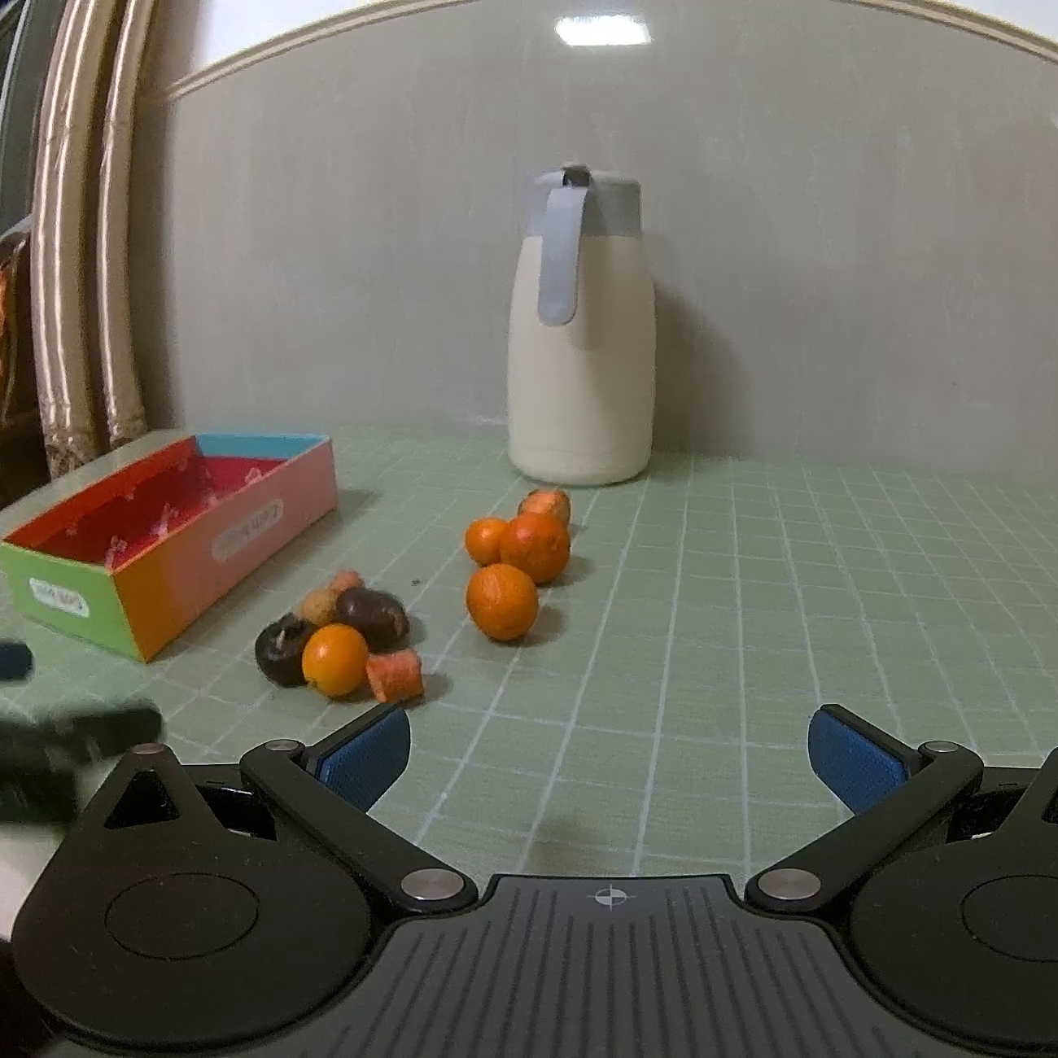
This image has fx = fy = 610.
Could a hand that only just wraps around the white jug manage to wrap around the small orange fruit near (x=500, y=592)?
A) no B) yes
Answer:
B
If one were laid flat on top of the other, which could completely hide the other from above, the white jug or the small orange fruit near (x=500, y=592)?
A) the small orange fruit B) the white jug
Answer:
B
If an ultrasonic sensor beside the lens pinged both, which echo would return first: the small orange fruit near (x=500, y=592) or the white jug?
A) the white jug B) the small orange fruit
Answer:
B
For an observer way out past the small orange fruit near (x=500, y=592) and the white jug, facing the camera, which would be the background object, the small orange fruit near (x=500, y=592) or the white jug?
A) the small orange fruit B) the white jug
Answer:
A
